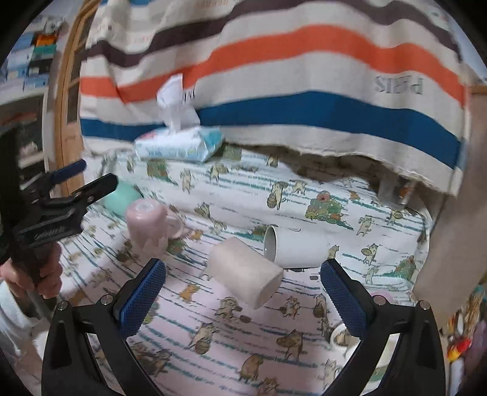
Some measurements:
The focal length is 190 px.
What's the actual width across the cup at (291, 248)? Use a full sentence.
A grasp on the cup at (291, 248) requires a jaw opening of about 7.3cm.
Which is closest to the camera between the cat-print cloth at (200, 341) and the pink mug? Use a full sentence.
Between the cat-print cloth at (200, 341) and the pink mug, the one closer to the camera is the cat-print cloth.
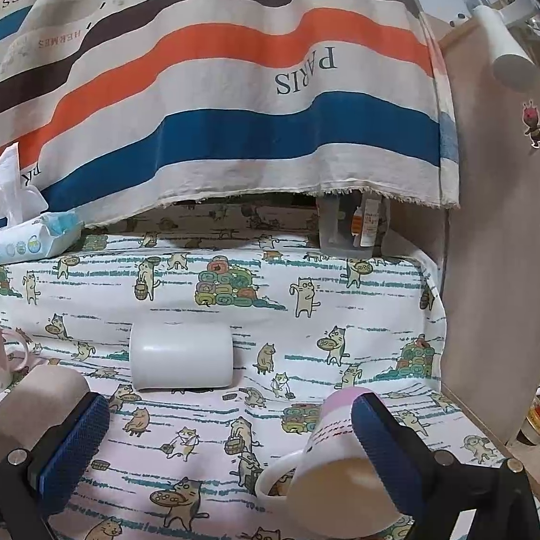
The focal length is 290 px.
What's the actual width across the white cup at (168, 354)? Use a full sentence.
A grasp on the white cup at (168, 354) requires a jaw opening of about 7.3cm.
